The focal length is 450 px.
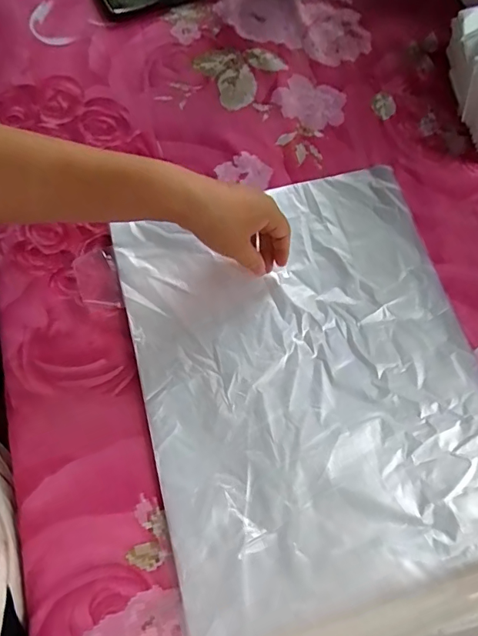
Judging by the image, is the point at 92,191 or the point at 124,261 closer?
the point at 92,191

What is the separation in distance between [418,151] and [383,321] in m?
0.23

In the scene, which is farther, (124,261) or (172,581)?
(124,261)

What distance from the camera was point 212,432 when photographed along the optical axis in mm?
389

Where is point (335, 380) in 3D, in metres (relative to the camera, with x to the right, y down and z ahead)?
(0.089, 0.059, 0.417)

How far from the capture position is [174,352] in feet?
1.37

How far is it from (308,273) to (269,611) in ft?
0.99

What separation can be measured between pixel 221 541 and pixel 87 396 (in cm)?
17.2

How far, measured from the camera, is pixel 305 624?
32.3 cm

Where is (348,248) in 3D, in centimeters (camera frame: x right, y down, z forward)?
(11.1, -7.0, 47.4)

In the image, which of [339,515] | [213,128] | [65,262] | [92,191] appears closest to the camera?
[92,191]

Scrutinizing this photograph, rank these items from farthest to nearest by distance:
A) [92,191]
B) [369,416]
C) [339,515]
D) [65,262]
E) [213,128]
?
[213,128] → [65,262] → [369,416] → [339,515] → [92,191]

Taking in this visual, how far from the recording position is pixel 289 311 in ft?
1.44

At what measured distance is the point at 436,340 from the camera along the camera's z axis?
17.27 inches

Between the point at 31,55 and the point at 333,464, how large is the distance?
0.58m

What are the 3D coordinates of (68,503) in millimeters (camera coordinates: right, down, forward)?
(-145, 158, 360)

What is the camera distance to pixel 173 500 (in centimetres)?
36.4

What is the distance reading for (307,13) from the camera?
594mm

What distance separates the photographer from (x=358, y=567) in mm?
346

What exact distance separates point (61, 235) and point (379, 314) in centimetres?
33.1

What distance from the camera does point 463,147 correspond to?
0.54 meters

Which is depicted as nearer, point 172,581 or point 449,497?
point 172,581

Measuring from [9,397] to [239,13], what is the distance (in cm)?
54.2
